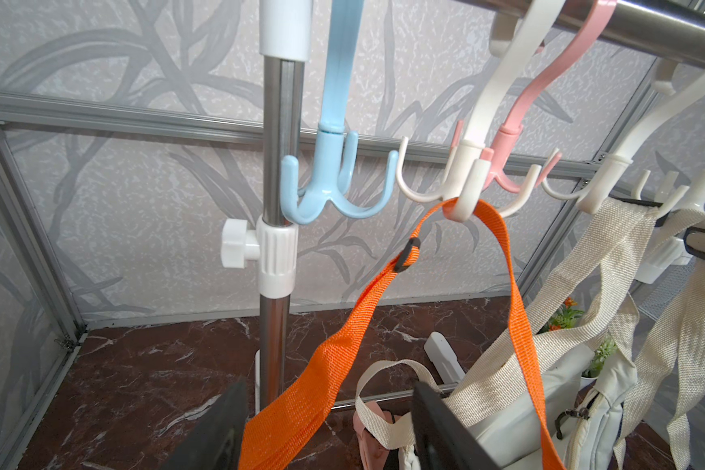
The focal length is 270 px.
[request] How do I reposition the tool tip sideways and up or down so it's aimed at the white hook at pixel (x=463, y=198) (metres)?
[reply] right: 0.081, up: 0.036
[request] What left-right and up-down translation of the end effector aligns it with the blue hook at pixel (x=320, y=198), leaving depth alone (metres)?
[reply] left: 0.005, up: 0.040
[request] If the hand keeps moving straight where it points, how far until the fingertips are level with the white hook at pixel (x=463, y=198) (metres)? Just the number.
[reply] 0.096
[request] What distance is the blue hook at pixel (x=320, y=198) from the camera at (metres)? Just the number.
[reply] 0.152
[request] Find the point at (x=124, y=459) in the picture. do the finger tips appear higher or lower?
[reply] higher
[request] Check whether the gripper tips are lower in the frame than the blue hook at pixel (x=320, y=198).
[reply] yes
